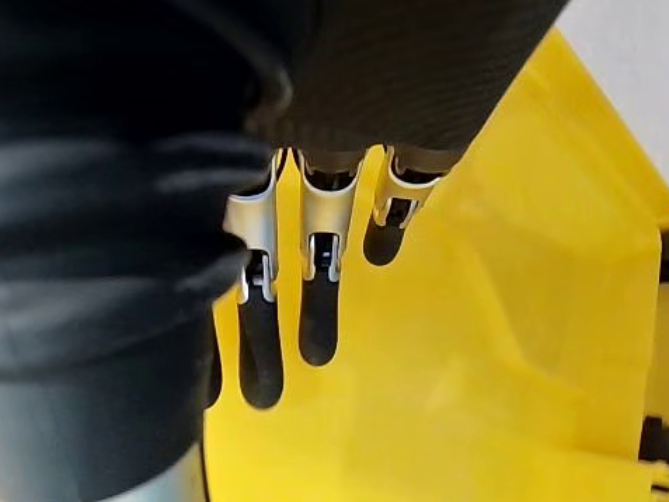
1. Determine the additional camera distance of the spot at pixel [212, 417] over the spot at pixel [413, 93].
0.083m.
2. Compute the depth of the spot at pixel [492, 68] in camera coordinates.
0.074m.
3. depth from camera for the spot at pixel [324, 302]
0.142m.
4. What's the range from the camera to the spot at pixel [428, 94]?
0.076m.
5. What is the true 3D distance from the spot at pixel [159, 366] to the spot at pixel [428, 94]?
0.061m.
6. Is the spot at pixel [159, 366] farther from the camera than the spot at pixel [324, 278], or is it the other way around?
The spot at pixel [324, 278].
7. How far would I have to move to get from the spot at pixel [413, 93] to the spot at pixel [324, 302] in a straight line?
0.082m.
